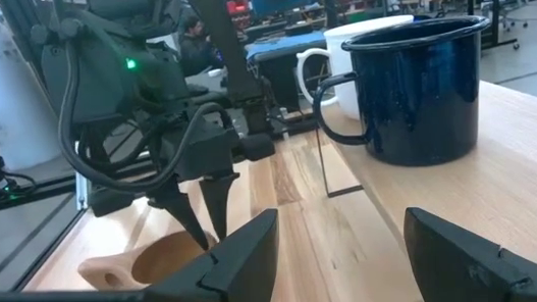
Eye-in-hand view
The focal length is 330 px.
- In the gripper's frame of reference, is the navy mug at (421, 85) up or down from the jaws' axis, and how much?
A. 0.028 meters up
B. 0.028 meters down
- A.
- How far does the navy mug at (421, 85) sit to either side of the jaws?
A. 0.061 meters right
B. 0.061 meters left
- A.
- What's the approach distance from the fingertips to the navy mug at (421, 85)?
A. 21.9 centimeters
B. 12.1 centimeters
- B.
